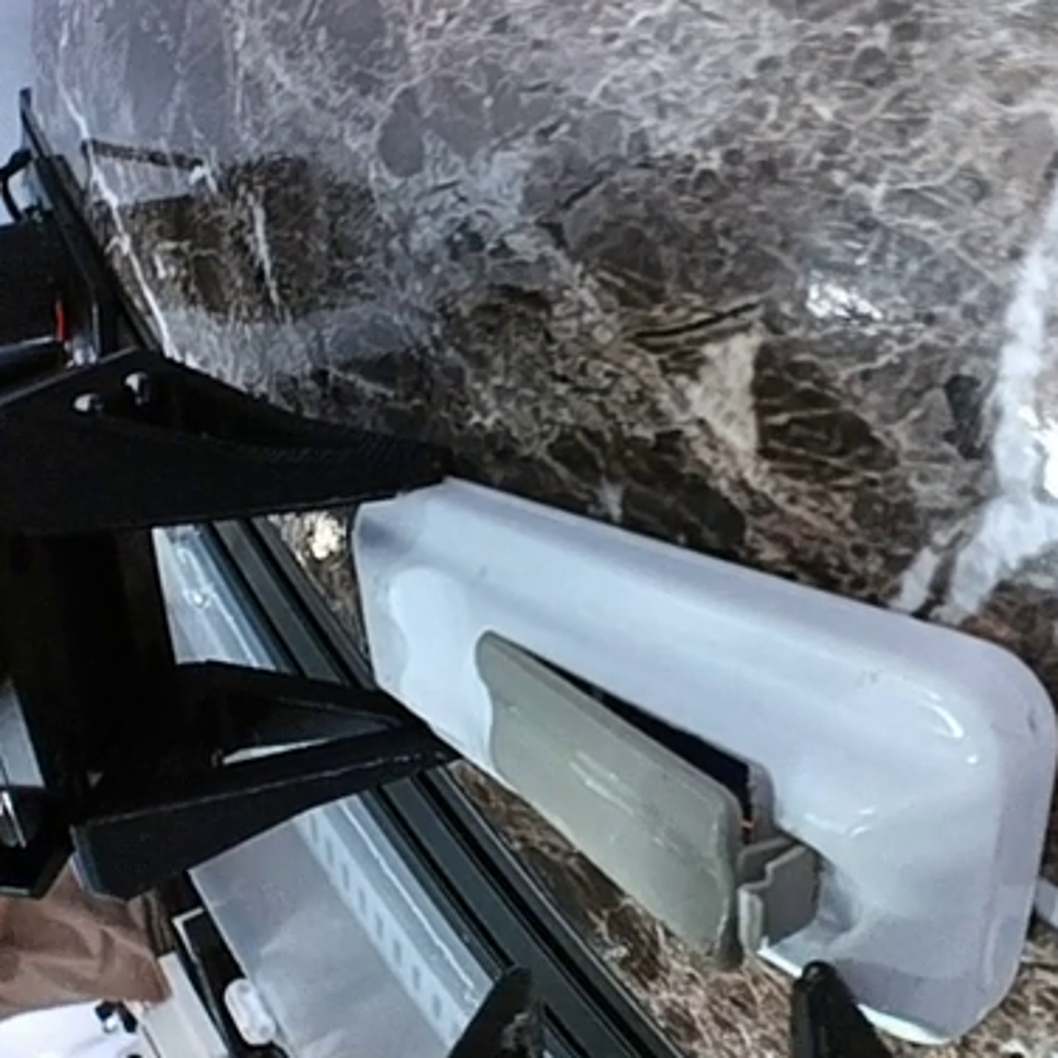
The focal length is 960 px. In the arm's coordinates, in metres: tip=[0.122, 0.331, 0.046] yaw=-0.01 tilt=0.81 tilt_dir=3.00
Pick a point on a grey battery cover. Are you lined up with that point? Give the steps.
Grey battery cover: at (609, 800)
Going straight down, the gripper lands at: (719, 968)
Offset right in the image ~ -0.021 m
Offset up in the image ~ 0.012 m
Image right, in the arm's axes = (cos(yaw), sin(yaw)) = (cos(-0.01), sin(-0.01)) = (1.000, -0.010)
Image up, in the arm's axes = (-sin(yaw), cos(yaw)) = (0.010, 1.000)
Move = offset right * image right + offset up * image up = -0.021 * (1.000, -0.010) + 0.012 * (0.010, 1.000) = (-0.021, 0.012) m
Target = tip + move = (0.122, 0.331) + (-0.021, 0.012) = (0.101, 0.343) m
Length of the move = sqrt((-0.021)**2 + 0.012**2) = 0.024 m
Lined up (within 0.02 m)? 0.024 >= 0.02, so no
